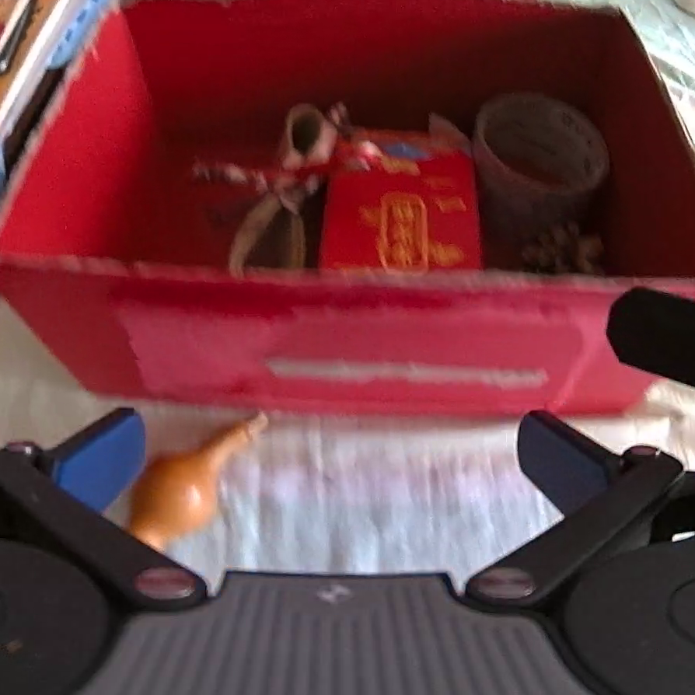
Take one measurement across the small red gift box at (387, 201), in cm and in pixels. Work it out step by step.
True size: about 8.2 cm
Edges: (327, 199), (477, 204)
Apparent size = sqrt((477 - 327)^2 + (204 - 199)^2) = 150 px
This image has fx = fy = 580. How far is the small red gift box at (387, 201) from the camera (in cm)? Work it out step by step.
Depth = focal length * true size / apparent size = 580 * 8.2 / 150 = 31.7 cm
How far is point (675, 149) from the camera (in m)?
0.234
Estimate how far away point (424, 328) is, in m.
0.206
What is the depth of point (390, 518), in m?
0.265
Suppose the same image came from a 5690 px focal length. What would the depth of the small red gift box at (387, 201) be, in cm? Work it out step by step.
Depth = focal length * true size / apparent size = 5690 * 8.2 / 150 = 311.1 cm
